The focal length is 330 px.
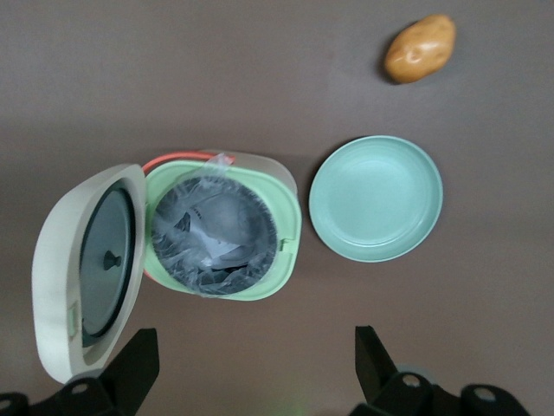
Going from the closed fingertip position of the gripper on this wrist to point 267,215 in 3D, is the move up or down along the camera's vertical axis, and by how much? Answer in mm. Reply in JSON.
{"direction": "up", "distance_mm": 46}

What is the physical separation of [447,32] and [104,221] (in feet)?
1.46

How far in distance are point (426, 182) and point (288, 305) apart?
1.010ft

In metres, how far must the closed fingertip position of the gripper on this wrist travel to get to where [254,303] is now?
0.45

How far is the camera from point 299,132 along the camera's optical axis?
1.649 feet

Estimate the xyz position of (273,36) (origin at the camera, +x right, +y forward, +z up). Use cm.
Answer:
(-1.1, 46.6, 24.1)

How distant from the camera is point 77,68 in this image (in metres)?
0.49

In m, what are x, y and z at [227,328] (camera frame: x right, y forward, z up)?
(-0.098, 0.612, -0.221)

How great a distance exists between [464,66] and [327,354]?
526mm

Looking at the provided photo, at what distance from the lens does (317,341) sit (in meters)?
0.61

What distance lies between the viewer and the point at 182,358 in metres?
0.64

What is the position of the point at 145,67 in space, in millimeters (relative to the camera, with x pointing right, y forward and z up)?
(-198, 486, 207)

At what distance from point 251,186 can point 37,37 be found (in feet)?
1.36

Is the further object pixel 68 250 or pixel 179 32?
pixel 179 32

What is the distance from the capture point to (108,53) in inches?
18.98

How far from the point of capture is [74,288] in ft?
0.76

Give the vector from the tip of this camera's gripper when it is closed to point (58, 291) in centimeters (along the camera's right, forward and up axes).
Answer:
(-14.0, 6.8, -0.3)

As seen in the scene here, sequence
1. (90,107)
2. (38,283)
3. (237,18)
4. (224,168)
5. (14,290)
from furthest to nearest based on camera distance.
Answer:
1. (14,290)
2. (90,107)
3. (237,18)
4. (224,168)
5. (38,283)

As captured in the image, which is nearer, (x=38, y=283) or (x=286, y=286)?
(x=38, y=283)

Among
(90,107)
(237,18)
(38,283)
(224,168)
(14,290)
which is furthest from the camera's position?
(14,290)

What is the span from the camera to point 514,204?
20.46 inches

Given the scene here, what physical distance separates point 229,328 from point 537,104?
23.94 inches

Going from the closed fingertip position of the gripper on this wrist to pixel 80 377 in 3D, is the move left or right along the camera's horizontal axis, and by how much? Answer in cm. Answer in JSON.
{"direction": "left", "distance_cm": 5.1}

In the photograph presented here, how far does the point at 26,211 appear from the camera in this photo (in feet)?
1.84

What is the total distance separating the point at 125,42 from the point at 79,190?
32.9 cm

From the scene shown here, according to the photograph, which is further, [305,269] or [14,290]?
[14,290]

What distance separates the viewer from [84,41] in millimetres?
479
